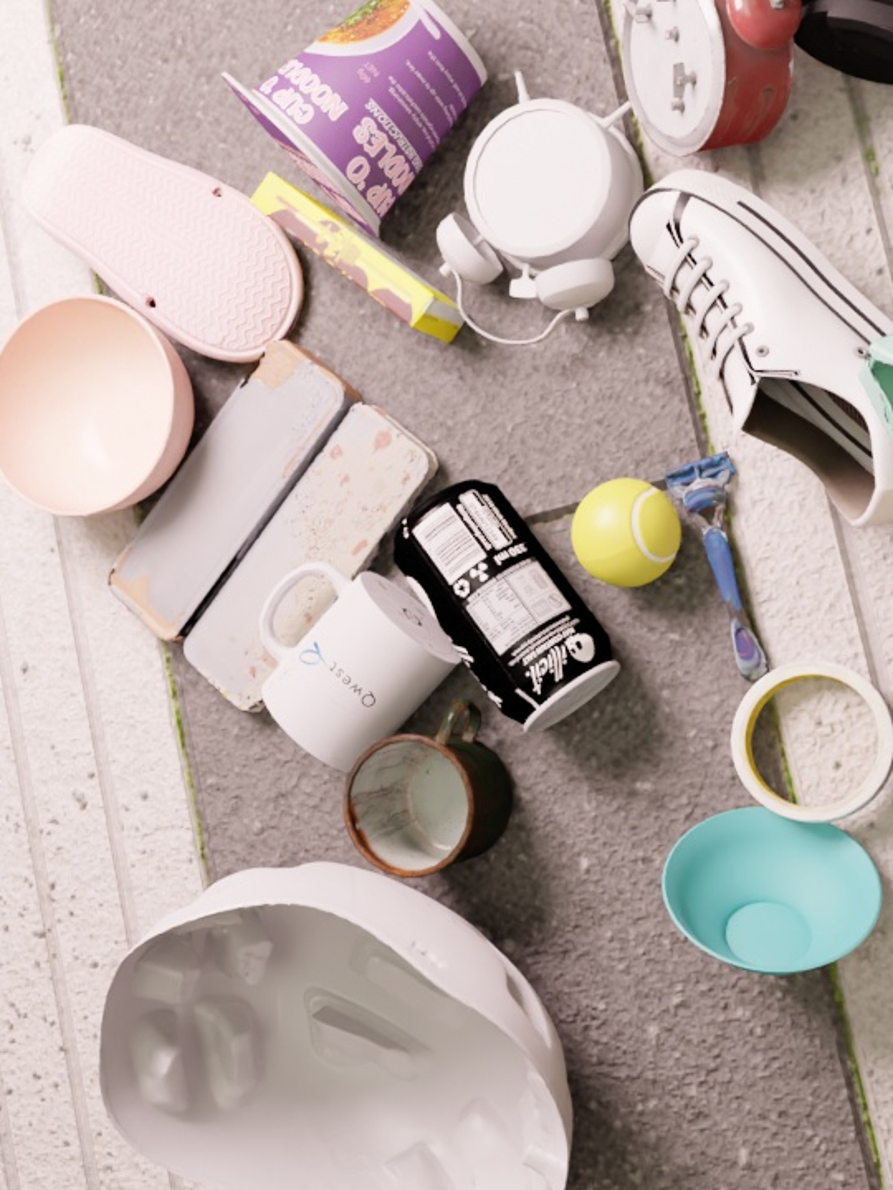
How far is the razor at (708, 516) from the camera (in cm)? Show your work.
Edges: (684, 465), (767, 669)
Physical size parallel to the image plane ≈ 13.3 cm
Apparent size = √((767 - 684)² + (669 - 465)²) = 220 px
Focal length ≈ 1520 px
Distance = focal length · physical size / apparent size = 1520 · 13.3 / 220 = 91.9 cm
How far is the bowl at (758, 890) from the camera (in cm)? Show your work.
Edges: (661, 890), (882, 890)
Physical size parallel to the image plane ≈ 12.7 cm
Apparent size = 882 - 661 = 221 px
Distance = focal length · physical size / apparent size = 1520 · 12.7 / 221 = 87.3 cm
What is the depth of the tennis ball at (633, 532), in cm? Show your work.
Edges: (570, 532), (682, 532)
Physical size parallel to the image plane ≈ 6.8 cm
Apparent size = 682 - 570 = 112 px
Distance = focal length · physical size / apparent size = 1520 · 6.8 / 112 = 92.3 cm
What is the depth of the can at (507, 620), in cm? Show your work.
Edges: (425, 501), (580, 709)
Physical size parallel to the image plane ≈ 15.8 cm
Apparent size = √((580 - 425)² + (709 - 501)²) = 259 px
Distance = focal length · physical size / apparent size = 1520 · 15.8 / 259 = 92.7 cm
